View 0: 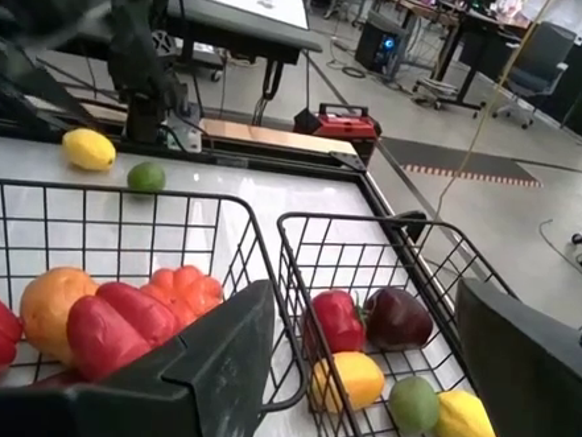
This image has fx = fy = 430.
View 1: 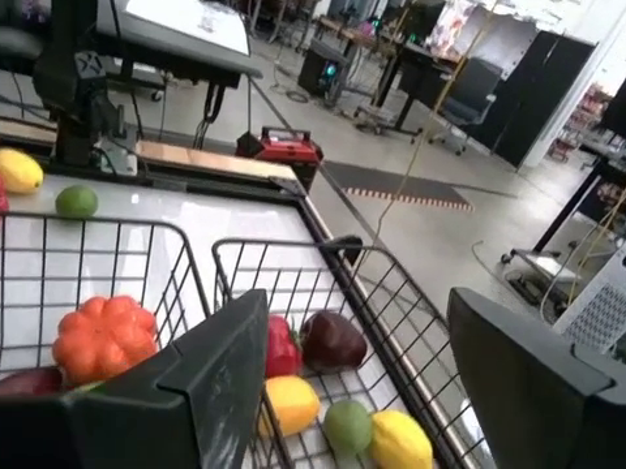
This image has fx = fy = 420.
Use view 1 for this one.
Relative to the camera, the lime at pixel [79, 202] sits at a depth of 21.0 in.
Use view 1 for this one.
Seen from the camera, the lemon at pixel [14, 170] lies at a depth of 21.6 in.
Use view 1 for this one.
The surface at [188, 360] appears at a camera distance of 2.7 in.
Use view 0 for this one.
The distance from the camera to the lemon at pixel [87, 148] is 23.7 in.
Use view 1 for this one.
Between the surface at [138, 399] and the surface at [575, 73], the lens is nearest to the surface at [138, 399].
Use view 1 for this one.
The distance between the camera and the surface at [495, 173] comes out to 217.2 in.
